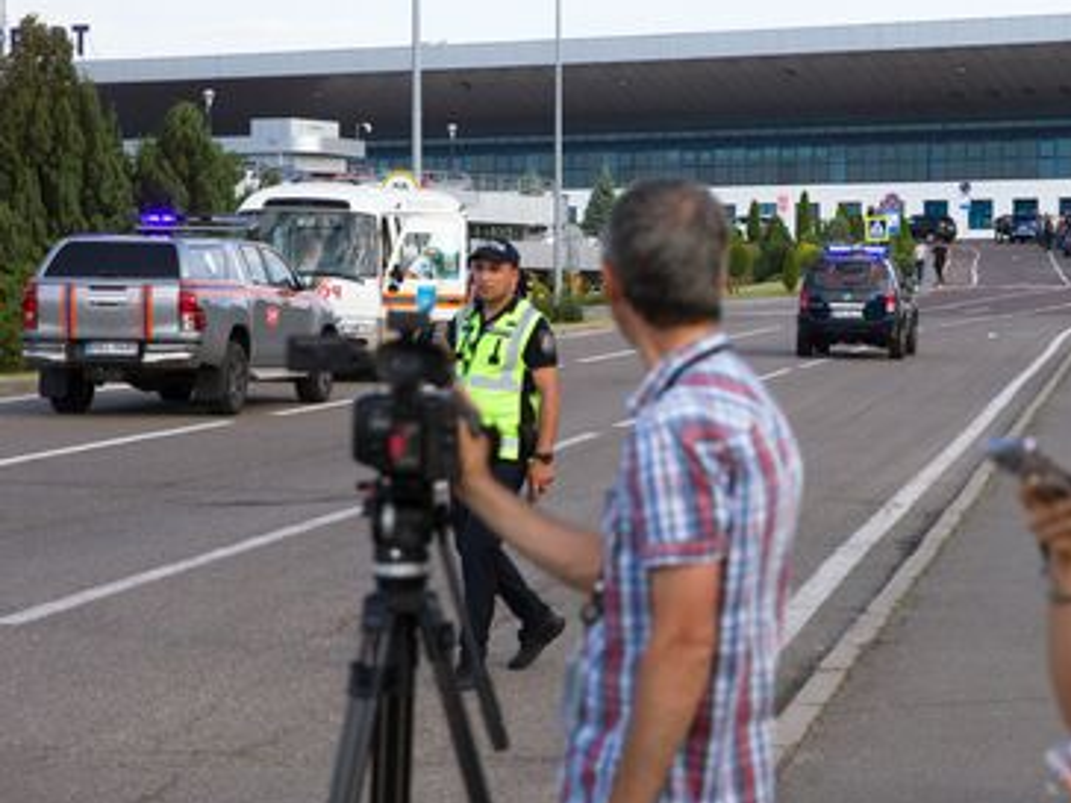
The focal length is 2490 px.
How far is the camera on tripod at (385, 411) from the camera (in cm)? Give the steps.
Endpoints: (288, 360), (451, 362)
True span ≈ 25.7 cm
Span in the image = √((451 − 288)² + (362 − 360)²) = 163 px
Depth = focal length × true span / span in the image = 2490 × 25.7 / 163 = 392.6 cm
